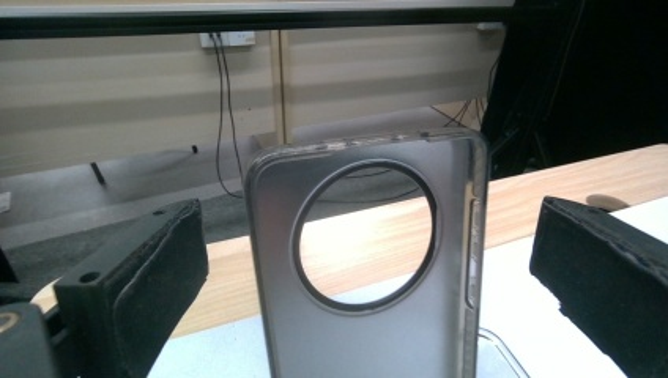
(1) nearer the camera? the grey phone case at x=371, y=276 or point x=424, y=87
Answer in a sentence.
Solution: For the grey phone case at x=371, y=276 versus point x=424, y=87, closer to the camera is the grey phone case at x=371, y=276.
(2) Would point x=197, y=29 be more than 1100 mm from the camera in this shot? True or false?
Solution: false
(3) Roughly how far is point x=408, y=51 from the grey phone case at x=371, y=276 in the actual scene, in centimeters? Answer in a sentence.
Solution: Between point x=408, y=51 and the grey phone case at x=371, y=276, the distance is 146.3 cm.
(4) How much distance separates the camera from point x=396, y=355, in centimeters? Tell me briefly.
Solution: The camera is separated from point x=396, y=355 by 12.6 cm.
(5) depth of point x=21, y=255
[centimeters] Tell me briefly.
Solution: The depth of point x=21, y=255 is 116.3 cm.
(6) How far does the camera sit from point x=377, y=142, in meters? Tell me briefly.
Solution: Measured from the camera, point x=377, y=142 is 0.096 m away.
